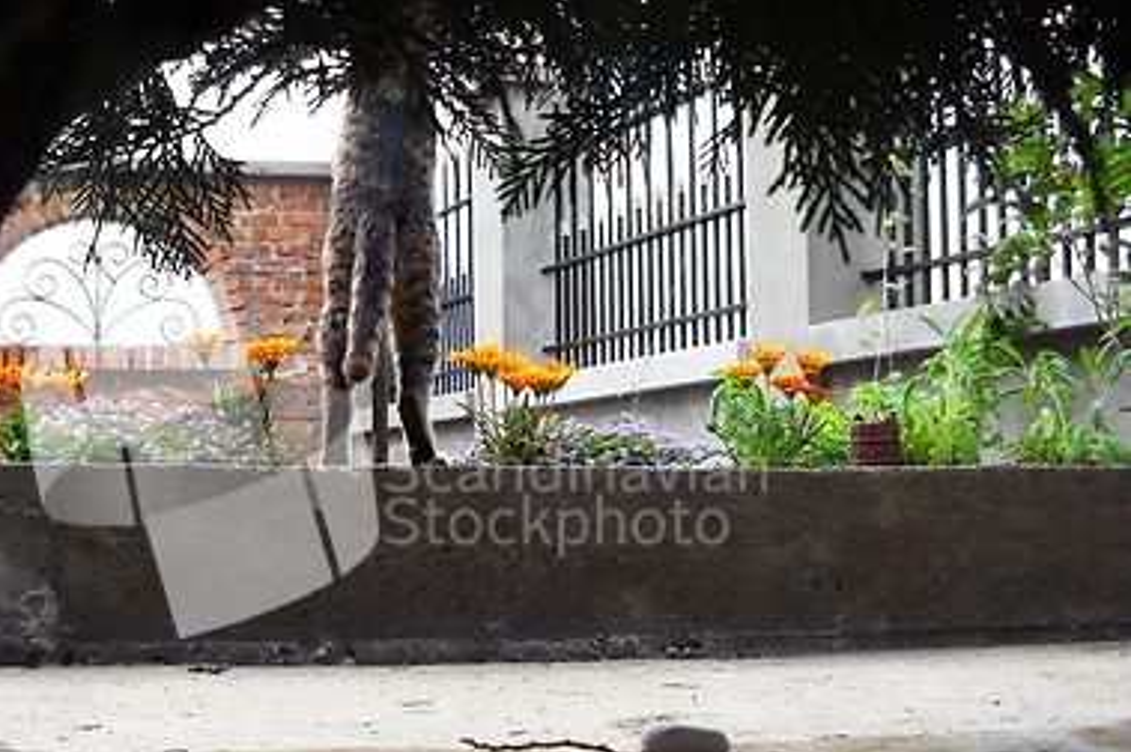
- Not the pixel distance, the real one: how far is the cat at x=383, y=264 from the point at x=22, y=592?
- 0.45 metres
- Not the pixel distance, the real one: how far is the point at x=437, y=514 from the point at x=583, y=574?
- 0.14 metres
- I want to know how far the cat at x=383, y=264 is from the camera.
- 2.02 metres
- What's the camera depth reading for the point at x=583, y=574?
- 1.93 metres
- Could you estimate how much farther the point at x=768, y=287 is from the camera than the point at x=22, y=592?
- 1.03 metres
